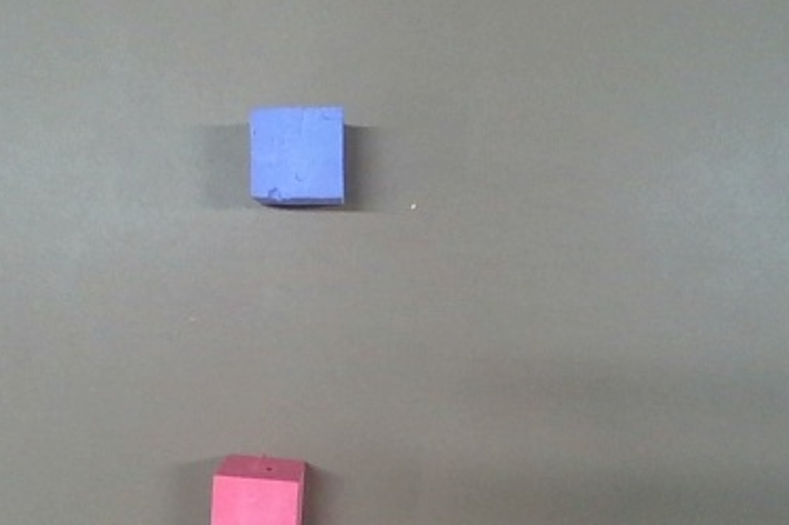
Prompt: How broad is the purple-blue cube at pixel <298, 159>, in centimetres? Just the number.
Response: 6.3

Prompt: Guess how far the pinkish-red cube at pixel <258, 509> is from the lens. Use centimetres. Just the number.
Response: 56.8

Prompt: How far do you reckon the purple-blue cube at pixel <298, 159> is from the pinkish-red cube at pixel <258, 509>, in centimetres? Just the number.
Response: 23.9

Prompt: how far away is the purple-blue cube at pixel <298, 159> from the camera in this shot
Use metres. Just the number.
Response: 0.539

